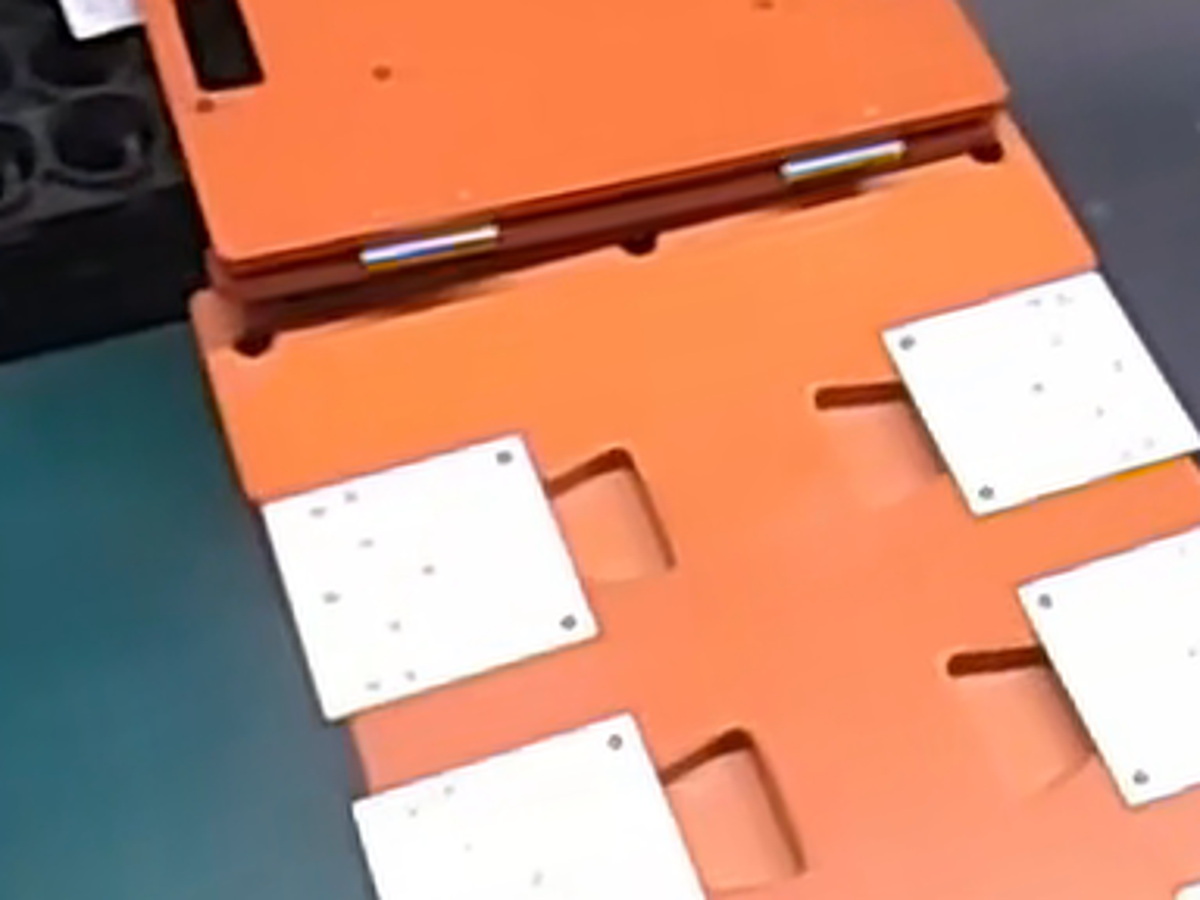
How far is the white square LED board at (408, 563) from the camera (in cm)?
39.5
